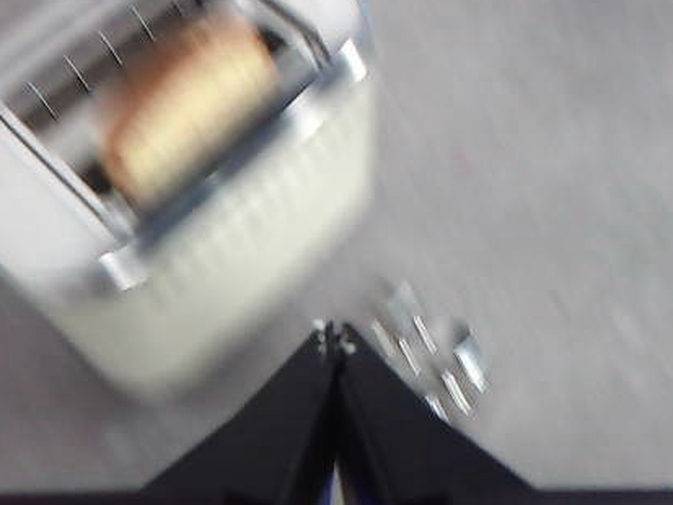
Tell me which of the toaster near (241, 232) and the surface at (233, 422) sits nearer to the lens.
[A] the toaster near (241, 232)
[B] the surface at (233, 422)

[B]

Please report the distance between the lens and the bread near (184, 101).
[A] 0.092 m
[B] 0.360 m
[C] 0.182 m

[B]

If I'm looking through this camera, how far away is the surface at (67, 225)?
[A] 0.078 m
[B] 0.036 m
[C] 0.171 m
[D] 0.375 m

[D]

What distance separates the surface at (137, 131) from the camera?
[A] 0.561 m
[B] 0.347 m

[B]

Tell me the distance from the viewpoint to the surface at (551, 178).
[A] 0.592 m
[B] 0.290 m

[A]

